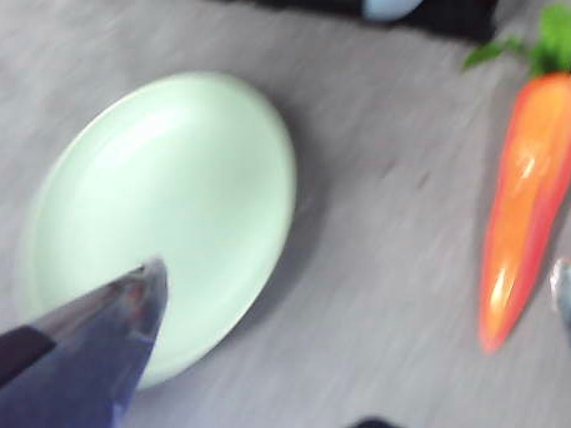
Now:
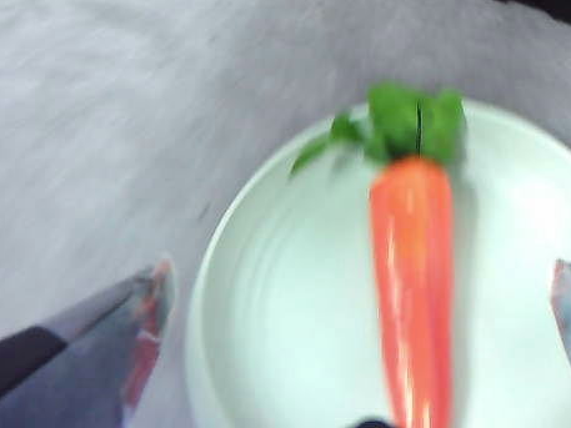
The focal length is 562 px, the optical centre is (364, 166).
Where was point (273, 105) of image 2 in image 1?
[85, 108]
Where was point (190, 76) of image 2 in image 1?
[28, 101]
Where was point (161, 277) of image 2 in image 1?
on the gripper
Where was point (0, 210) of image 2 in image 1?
out of view
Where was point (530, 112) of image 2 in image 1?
[246, 74]
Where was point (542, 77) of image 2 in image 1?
[253, 49]
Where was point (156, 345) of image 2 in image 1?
on the gripper
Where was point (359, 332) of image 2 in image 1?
[147, 242]
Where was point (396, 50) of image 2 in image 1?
[163, 51]
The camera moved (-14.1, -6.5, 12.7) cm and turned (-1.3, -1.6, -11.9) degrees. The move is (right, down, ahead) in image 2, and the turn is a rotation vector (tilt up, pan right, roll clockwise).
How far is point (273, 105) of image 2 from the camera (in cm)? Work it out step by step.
Match in image 1: (85, 108)
Lens distortion: small
Without the rotation = (85, 108) rotated by (1.3, 1.6, 11.9) degrees = (122, 42)
Disparity in x = 122 - 273 = -151 px
Pixels from centre = 122 - 364 = -242 px
Depth = (focal length * move right - pixels from centre * move ahead) / disparity = (562 * (-14.1) - (-242) * 12.7) / (-151) = (-7924.2 - (-3073.4)) / (-151) = -4850.8 / (-151) = 32.1 cm
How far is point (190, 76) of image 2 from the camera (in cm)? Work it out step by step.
Match in image 1: (28, 101)
Lens distortion: small
Without the rotation = (28, 101) rotated by (1.3, 1.6, 11.9) degrees = (69, 24)
Disparity in x = 69 - 190 = -121 px
Pixels from centre = 69 - 364 = -295 px
Depth = (focal length * move right - pixels from centre * move ahead) / disparity = (562 * (-14.1) - (-295) * 12.7) / (-121) = (-7924.2 - (-3746.5)) / (-121) = -4177.7 / (-121) = 34.5 cm
